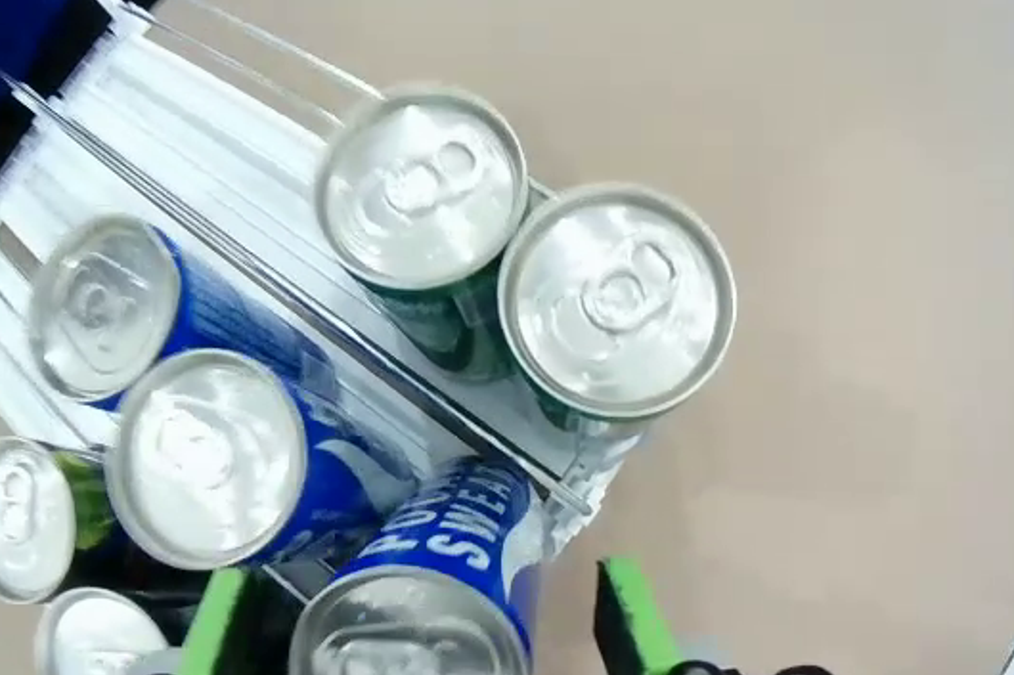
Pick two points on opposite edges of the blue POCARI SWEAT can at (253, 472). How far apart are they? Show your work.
Actual span ≈ 4.8 cm
Edge pixels: (203, 568), (299, 387)
Apparent span = √((299 − 203)² + (568 − 387)²) = 205 px
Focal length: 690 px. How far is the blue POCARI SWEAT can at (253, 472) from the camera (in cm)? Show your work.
Distance from the camera = focal length × actual span / apparent span = 690 × 4.8 / 205 = 16.2 cm
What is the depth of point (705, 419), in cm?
27.1
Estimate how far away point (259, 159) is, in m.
0.323
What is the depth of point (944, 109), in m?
0.272
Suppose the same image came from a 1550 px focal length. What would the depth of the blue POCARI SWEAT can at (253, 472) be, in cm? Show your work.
Distance from the camera = focal length × actual span / apparent span = 1550 × 4.8 / 205 = 36.3 cm
